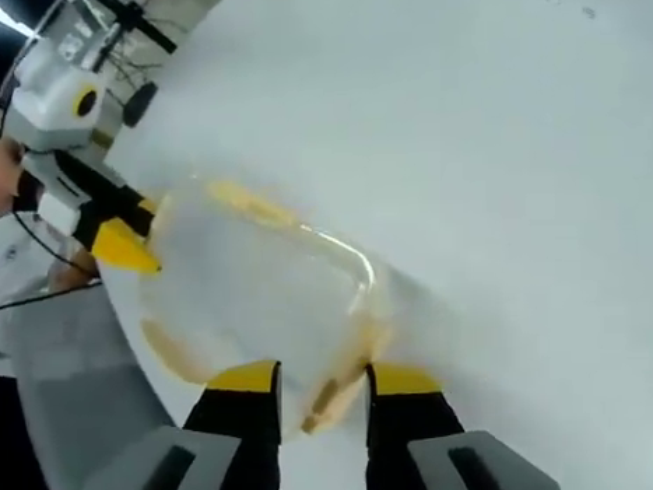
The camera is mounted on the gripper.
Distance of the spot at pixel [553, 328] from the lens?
About 14.0 centimetres
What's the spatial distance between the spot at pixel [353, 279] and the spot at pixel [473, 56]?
About 21.8 centimetres
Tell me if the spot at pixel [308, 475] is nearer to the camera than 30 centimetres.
Yes
